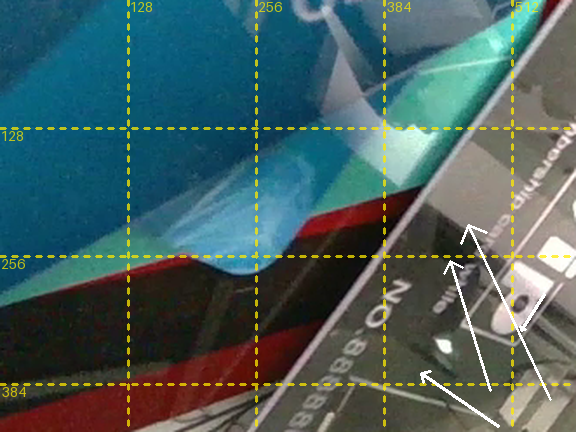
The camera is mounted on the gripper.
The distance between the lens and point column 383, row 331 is 0.08 m.
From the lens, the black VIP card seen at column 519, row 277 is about 0.09 m away.
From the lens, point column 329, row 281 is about 0.07 m away.
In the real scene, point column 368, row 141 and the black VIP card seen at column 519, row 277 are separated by 0.04 m, point to point.
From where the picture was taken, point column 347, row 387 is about 0.08 m away.
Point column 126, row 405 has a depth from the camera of 0.06 m.
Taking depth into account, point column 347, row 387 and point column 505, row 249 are 0.02 m apart.
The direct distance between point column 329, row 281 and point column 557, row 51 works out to 0.03 m.
